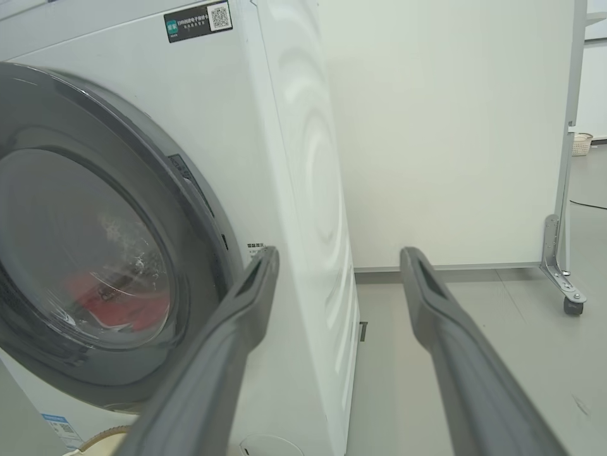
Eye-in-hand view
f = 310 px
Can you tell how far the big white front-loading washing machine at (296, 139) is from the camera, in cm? 36 cm from the camera.
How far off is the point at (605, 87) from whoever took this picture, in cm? The point at (605, 87) sits about 184 cm away.
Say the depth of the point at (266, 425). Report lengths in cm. It's 45 cm away.
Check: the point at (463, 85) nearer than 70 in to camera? Yep
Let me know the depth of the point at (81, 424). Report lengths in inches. The depth is 22 in.
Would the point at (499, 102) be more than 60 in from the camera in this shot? Nope
